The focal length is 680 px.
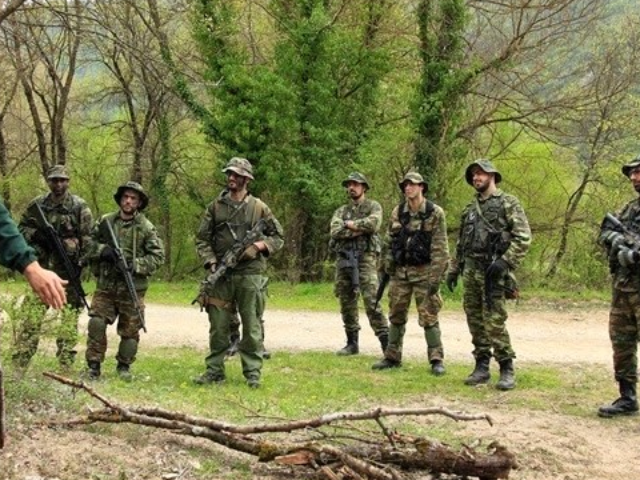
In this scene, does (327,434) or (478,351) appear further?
(478,351)

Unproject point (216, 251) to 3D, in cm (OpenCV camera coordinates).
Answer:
(-113, 12, 739)

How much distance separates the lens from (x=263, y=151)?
659 inches

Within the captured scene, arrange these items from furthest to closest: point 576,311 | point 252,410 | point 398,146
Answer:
point 398,146
point 576,311
point 252,410

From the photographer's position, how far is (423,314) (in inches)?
318

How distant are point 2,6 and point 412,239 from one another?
5.11 metres

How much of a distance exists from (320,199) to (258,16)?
5.53 m

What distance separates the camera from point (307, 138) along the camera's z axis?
1688cm

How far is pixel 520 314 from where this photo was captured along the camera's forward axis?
1342 centimetres

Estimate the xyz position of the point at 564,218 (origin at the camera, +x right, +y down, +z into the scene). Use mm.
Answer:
(6486, -576, 18532)

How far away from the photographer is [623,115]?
18.6 m

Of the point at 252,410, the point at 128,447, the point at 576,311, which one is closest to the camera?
the point at 128,447

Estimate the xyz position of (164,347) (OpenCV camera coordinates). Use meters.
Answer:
(-2.32, 1.61, 10.01)

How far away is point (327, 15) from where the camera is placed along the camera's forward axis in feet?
53.6

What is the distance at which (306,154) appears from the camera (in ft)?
55.2

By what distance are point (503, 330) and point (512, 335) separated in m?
4.02

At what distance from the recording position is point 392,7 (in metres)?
17.0

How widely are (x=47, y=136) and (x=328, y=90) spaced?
12022 mm

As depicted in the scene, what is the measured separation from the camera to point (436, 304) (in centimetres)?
801

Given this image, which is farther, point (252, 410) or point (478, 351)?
point (478, 351)

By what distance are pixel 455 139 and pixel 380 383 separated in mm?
10694

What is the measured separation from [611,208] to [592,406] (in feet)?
42.5

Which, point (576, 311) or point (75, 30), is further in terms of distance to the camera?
point (576, 311)
